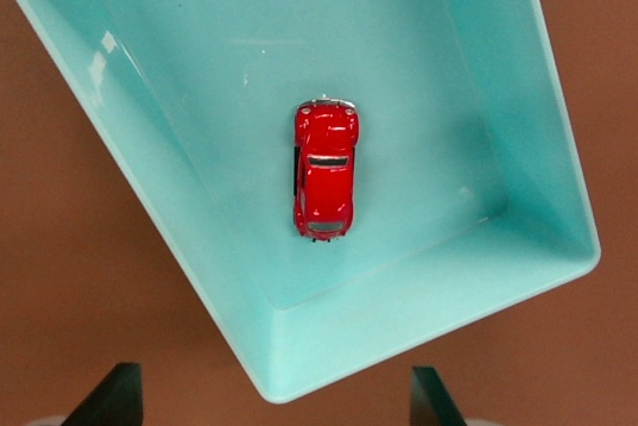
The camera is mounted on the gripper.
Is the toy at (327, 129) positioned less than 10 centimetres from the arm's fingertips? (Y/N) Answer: N.
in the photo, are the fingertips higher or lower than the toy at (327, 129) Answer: Lower.
